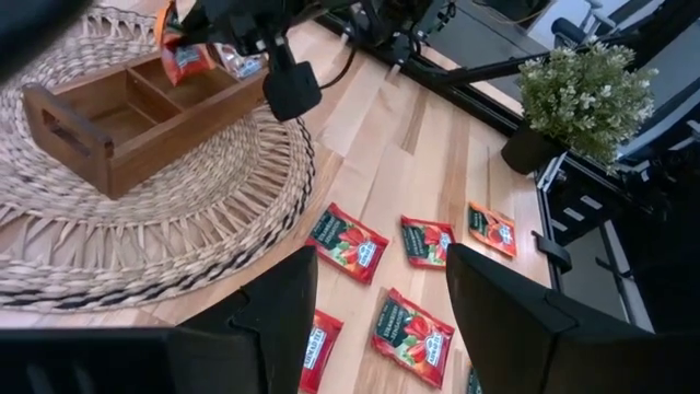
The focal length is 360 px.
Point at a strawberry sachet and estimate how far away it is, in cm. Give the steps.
Position in the image: (351, 246)
Edges: (317, 223), (377, 265)
Span in pixels = √((377 − 317)² + (265 − 223)²) = 73 px
True span ≈ 7.4 cm
Distance = focal length × true span ÷ span in pixels = 360 × 7.4 ÷ 73 = 36.5 cm
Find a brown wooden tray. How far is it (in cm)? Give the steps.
Position in the image: (117, 122)
Edges: (138, 59), (163, 165)
Span in pixels = √((163 − 138)² + (165 − 59)²) = 109 px
True span ≈ 9.9 cm
Distance = focal length × true span ÷ span in pixels = 360 × 9.9 ÷ 109 = 32.7 cm
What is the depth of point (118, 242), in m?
0.27
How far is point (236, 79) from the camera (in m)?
0.37
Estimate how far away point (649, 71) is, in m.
0.50
